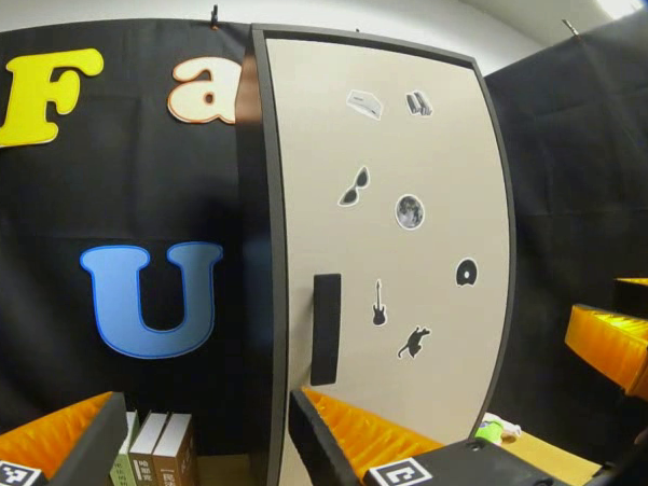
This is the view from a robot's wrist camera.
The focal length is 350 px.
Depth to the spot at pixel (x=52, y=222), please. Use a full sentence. The spot at pixel (x=52, y=222) lies at roughly 57.6 centimeters from the camera.
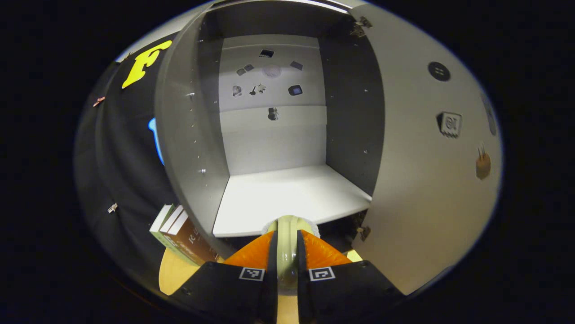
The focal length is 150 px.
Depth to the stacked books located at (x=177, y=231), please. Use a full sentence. The stacked books located at (x=177, y=231) lies at roughly 26.5 centimeters from the camera.
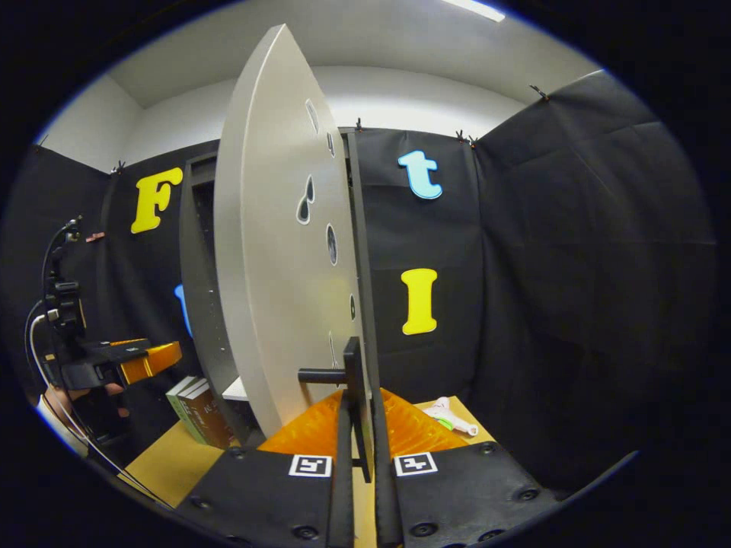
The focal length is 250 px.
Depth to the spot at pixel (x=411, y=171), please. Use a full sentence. The spot at pixel (x=411, y=171) lies at roughly 61.5 centimeters from the camera.
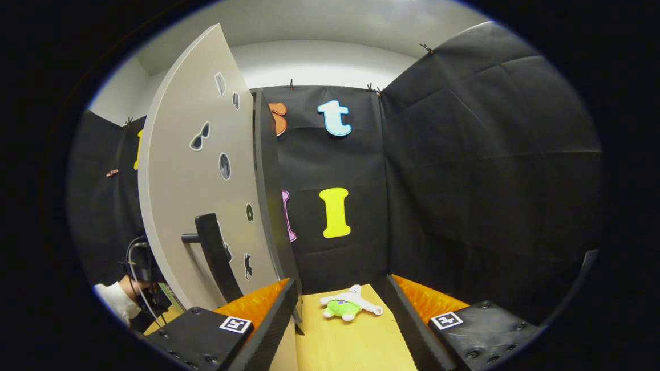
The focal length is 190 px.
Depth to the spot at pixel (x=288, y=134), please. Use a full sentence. The spot at pixel (x=288, y=134) lies at roughly 61.0 centimeters from the camera.
